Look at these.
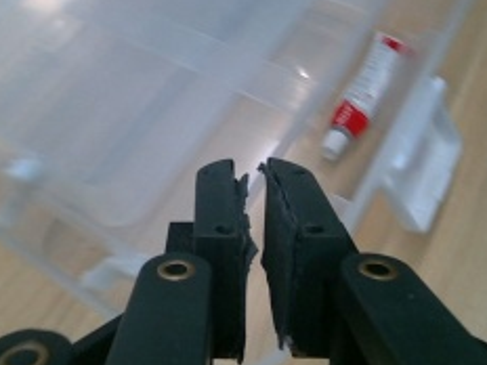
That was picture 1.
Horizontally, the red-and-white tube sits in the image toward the right.
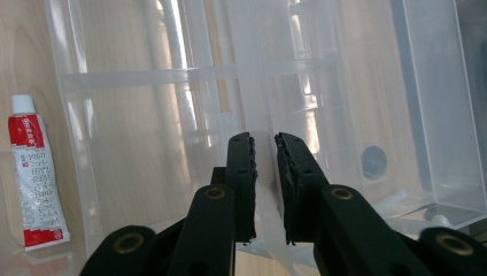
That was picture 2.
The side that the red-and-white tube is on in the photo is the left.
